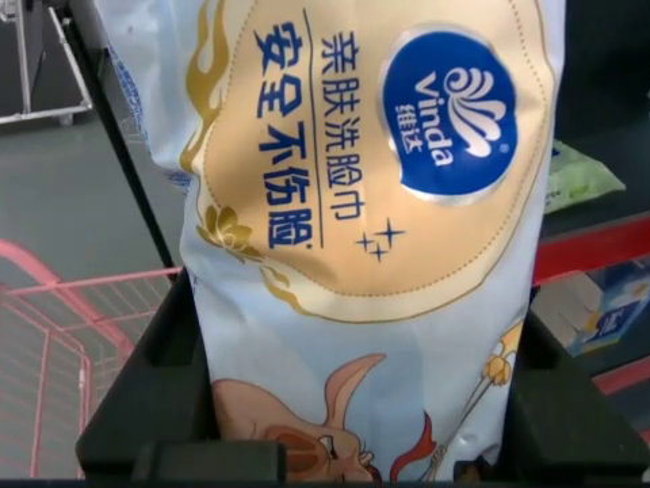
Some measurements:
> distance camera the spot at (98, 138)
Options: 394.2 inches | 182.0 inches | 84.0 inches
84.0 inches
> Check if the spot at (610, 63) is closer to camera than the spot at (184, 73).
Options: Yes | No
No
> What's the distance to the spot at (439, 98) from the camera position?
Options: 4.4 inches | 6.7 inches | 2.8 inches | 1.8 inches
2.8 inches
> Give the depth of the spot at (637, 231) relative to the camera.
Options: 18.1 inches | 6.8 inches | 11.1 inches | 29.6 inches
18.1 inches
> Give me the depth of the spot at (220, 205).
Options: 1.5 inches | 5.6 inches | 2.9 inches | 10.7 inches
2.9 inches
> camera to the spot at (421, 166) distance pls
Options: 4.8 inches | 8.0 inches | 2.9 inches
2.9 inches
> How far would I have to move to get from the spot at (98, 138) to the spot at (184, 73) in a straight line?
Options: 134.4 inches | 93.7 inches
93.7 inches
